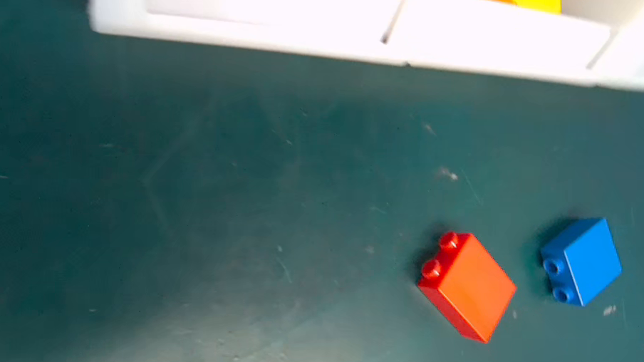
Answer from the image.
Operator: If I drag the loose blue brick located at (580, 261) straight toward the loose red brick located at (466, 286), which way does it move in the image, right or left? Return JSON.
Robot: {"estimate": "left"}
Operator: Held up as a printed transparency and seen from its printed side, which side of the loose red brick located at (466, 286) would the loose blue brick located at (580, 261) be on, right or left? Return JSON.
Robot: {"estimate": "right"}
